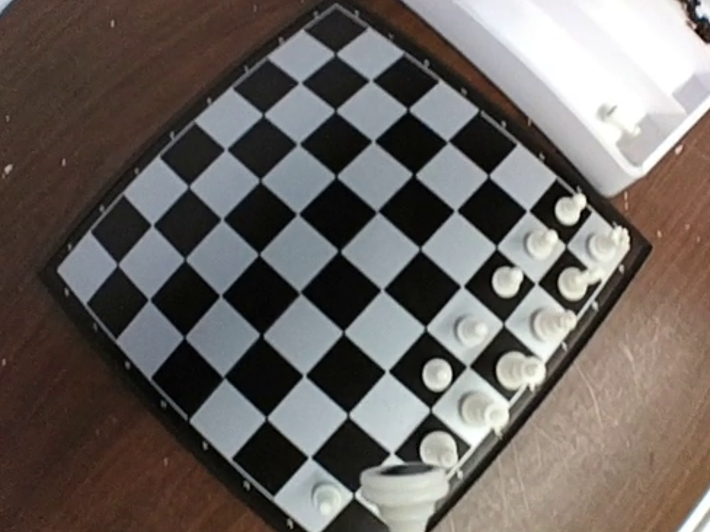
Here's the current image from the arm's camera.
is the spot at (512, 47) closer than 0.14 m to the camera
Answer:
Nope
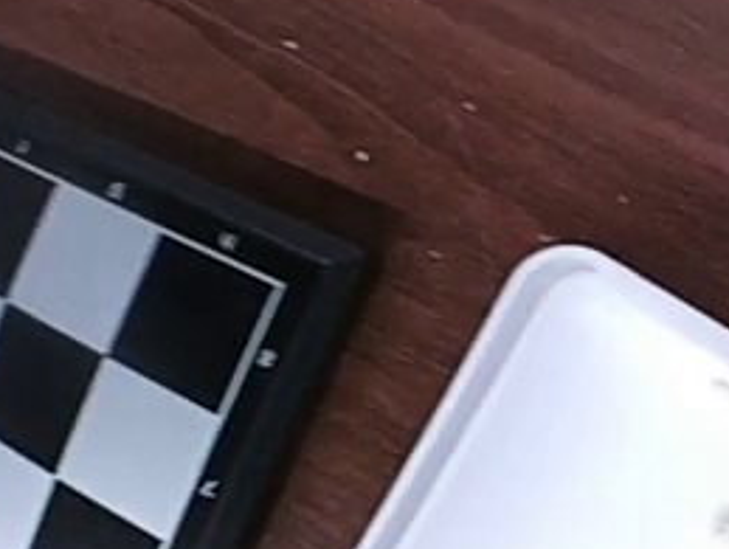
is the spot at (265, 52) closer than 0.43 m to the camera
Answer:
Yep
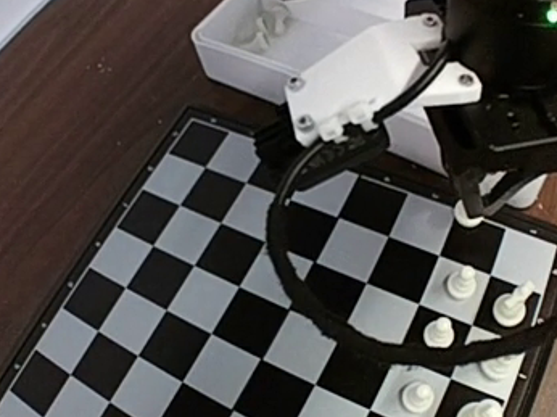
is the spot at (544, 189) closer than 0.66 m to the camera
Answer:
Yep
